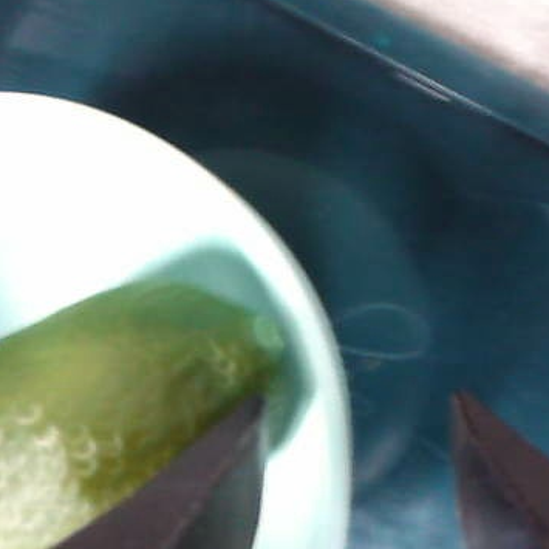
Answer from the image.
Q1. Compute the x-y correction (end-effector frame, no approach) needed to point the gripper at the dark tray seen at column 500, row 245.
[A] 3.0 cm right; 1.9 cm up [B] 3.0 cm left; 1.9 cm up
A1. A

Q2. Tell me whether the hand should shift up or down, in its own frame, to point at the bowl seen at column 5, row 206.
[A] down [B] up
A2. B

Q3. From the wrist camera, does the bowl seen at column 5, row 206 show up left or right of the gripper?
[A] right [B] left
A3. B

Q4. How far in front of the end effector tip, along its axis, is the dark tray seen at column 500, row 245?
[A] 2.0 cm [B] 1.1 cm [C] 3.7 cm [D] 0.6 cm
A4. C

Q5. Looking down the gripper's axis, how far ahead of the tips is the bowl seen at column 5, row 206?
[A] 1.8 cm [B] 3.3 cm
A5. B

